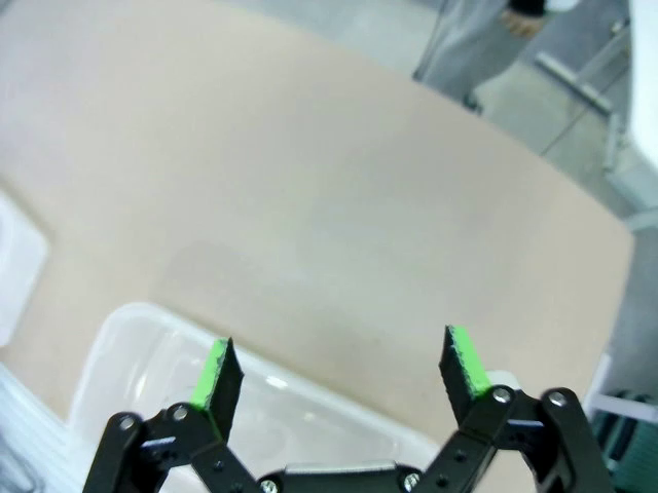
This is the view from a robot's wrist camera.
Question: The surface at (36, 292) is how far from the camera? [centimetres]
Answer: ~36.7 cm

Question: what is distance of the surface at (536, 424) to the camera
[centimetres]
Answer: ~8.6 cm

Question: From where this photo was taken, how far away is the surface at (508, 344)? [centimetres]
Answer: ~39.2 cm

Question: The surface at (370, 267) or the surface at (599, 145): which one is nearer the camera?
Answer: the surface at (370, 267)

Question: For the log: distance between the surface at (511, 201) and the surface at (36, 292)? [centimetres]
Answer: ~60.4 cm

